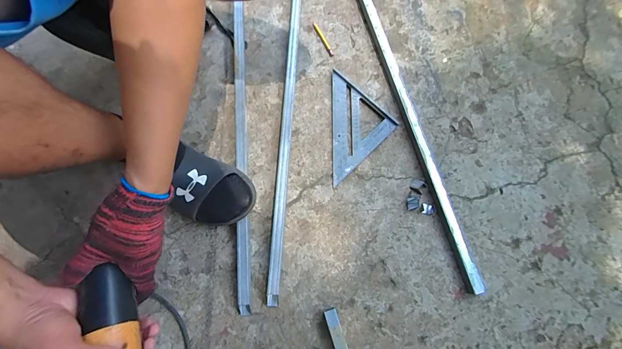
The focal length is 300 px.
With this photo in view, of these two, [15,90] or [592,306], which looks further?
[592,306]

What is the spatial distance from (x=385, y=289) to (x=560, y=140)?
1.479 ft

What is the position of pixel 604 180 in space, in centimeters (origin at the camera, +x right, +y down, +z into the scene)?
(55.2, 1.1, 55.6)

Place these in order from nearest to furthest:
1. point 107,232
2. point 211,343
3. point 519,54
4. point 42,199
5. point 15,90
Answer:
1. point 15,90
2. point 107,232
3. point 211,343
4. point 42,199
5. point 519,54

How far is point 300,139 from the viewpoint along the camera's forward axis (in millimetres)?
586

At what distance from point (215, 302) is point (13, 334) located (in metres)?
0.266

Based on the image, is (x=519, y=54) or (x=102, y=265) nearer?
(x=102, y=265)

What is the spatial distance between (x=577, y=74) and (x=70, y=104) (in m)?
0.885

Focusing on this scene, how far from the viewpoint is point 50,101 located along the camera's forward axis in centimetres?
28.4

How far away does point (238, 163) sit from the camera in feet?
1.807

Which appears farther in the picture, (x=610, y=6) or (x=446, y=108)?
(x=610, y=6)

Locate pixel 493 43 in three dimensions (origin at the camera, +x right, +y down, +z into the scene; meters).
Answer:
(0.398, -0.287, 0.646)

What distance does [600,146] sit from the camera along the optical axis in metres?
0.577

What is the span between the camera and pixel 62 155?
0.311 m

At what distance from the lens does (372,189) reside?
0.558 m

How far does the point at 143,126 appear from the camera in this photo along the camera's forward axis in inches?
12.11

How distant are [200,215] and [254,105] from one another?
0.248 m

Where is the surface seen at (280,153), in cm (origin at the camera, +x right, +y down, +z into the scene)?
(-5.7, -4.0, 56.0)

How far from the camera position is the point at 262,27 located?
0.663 m

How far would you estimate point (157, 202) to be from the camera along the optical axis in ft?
1.097

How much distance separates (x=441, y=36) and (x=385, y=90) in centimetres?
19.2

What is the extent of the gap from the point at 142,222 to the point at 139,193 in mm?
35

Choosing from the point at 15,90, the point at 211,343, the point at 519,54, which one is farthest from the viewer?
the point at 519,54
